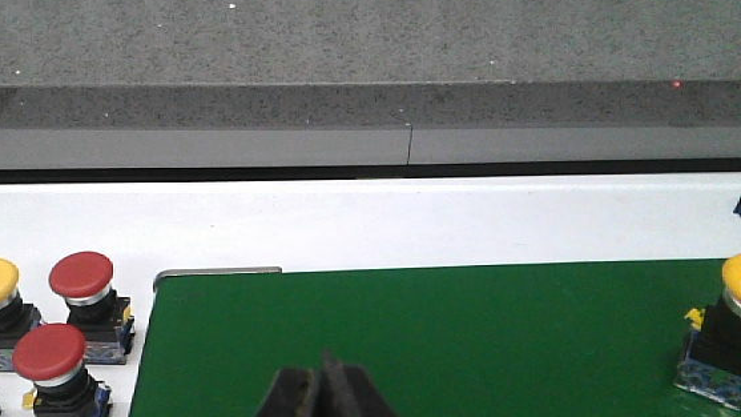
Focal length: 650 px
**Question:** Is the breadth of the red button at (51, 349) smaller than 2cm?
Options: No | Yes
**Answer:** No

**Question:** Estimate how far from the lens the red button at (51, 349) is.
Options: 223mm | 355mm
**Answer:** 355mm

